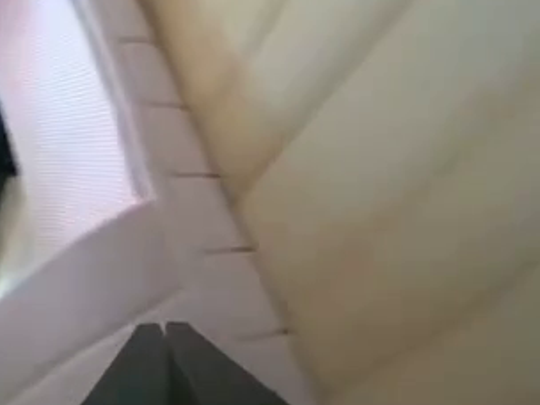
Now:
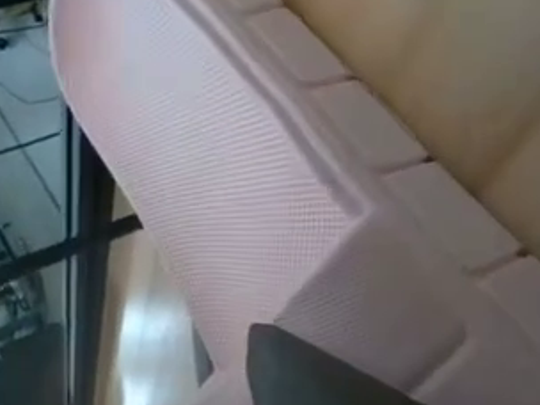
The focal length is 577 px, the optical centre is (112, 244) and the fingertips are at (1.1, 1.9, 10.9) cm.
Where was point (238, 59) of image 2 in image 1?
[107, 73]
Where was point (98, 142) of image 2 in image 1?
[10, 103]
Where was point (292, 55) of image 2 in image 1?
[144, 80]
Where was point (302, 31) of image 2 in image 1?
[158, 63]
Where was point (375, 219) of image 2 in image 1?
[153, 203]
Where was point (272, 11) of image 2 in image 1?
[141, 44]
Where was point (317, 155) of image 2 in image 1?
[132, 153]
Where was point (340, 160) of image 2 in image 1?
[147, 160]
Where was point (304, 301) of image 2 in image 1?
[87, 240]
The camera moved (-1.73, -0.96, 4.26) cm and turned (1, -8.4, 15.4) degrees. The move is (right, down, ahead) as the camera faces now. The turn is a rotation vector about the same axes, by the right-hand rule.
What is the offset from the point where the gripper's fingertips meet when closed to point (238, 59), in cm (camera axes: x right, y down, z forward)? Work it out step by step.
Same point in image 1: (107, 73)
Lens distortion: small
Corrected for the turn = (107, 73) rotated by (-1, 8.4, -15.4) degrees = (147, 79)
Disparity in x = 147 - 238 = -91 px
Pixels from centre = 147 - 112 = 35 px
Depth = (focal length * move right - pixels from centre * move ahead) / disparity = (577 * (-1.73) - 35 * 4.26) / (-91) = (-998.21 - 149.1) / (-91) = -1147.31 / (-91) = 12.6 cm
Right of the camera = (x - centre x) * depth / focal length = (238 - 112) * 12.6 / 577 = 2.8 cm
Down from the camera = (y - centre y) * depth / focal length = (59 - 244) * 12.6 / 577 = -4.0 cm
Offset = (right, down, depth) - fingertips = (2.8, -4.0, 12.6) - (1.1, 1.9, 10.9) = (1.7, -5.9, 1.7) cm
Between the fingers? no
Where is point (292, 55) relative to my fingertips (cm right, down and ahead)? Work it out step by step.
Same point in image 1: (144, 80)
Lens distortion: small
Corrected for the turn = (144, 80) rotated by (-1, 8.4, -15.4) degrees = (185, 75)
Disparity in x = 185 - 292 = -107 px
Pixels from centre = 185 - 112 = 73 px
Depth = (focal length * move right - pixels from centre * move ahead) / disparity = (577 * (-1.73) - 73 * 4.26) / (-107) = (-998.21 - 310.98) / (-107) = -1309.19 / (-107) = 12.2 cm
Right of the camera = (x - centre x) * depth / focal length = (292 - 112) * 12.2 / 577 = 3.8 cm
Down from the camera = (y - centre y) * depth / focal length = (55 - 244) * 12.2 / 577 = -4.0 cm
Offset = (right, down, depth) - fingertips = (3.8, -4.0, 12.2) - (1.1, 1.9, 10.9) = (2.7, -5.9, 1.3) cm
Between the fingers? no
